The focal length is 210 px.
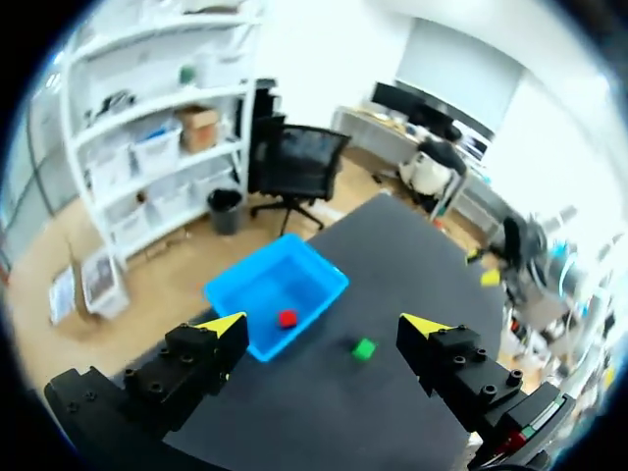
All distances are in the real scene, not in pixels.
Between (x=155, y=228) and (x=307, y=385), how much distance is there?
1.378 metres

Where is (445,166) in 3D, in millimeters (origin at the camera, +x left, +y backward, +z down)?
(-1141, -1590, -686)

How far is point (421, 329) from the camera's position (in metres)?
0.077

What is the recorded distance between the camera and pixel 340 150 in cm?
107.7

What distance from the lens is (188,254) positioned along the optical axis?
1.205 metres

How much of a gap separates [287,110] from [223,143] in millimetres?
975

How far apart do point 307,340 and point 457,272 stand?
1.833 ft

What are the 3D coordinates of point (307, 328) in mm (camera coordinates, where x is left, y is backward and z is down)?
(30, -386, 175)

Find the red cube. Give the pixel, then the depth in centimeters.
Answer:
(287,318), 35.9 centimeters

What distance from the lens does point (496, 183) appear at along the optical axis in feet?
6.278

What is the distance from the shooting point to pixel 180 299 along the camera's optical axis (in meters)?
0.983

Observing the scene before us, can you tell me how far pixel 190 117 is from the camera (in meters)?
0.823

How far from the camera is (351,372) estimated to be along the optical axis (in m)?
0.337

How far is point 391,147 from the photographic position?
9.423 ft

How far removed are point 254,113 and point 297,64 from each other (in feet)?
2.395

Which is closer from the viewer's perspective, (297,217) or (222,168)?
(222,168)

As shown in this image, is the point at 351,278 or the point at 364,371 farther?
the point at 351,278

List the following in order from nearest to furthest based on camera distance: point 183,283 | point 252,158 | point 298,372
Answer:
point 298,372 → point 183,283 → point 252,158
